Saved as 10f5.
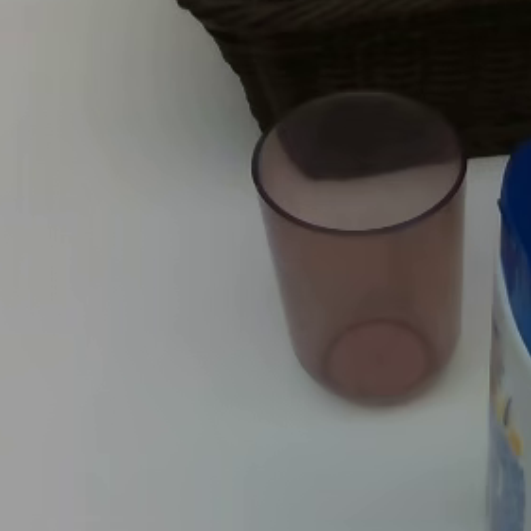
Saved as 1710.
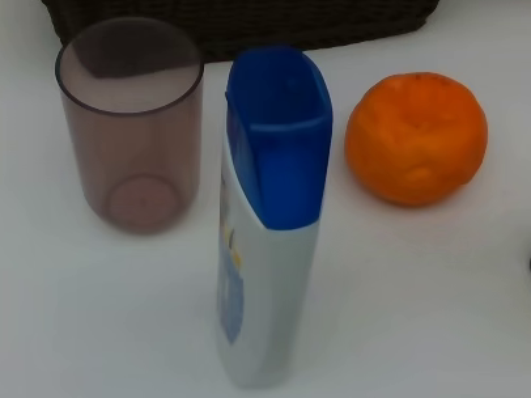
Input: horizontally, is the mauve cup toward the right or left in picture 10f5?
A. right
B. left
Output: A. right
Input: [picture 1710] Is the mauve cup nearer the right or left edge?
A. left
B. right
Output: A. left
